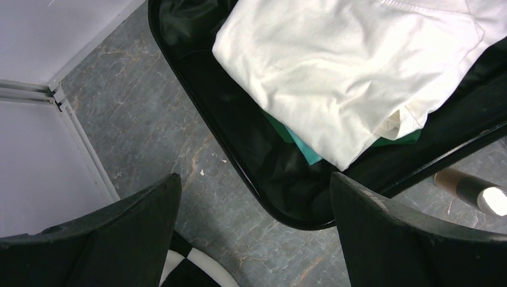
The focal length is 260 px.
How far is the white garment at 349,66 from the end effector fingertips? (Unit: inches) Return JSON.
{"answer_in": 8.1}
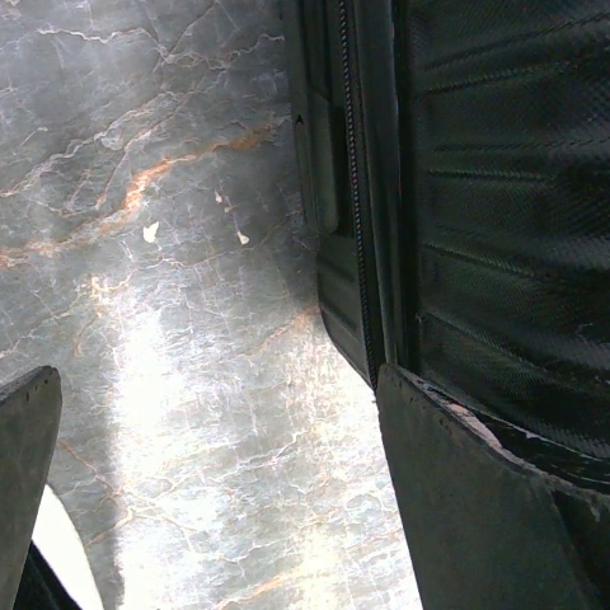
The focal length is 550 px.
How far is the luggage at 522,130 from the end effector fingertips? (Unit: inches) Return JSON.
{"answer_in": 3.7}
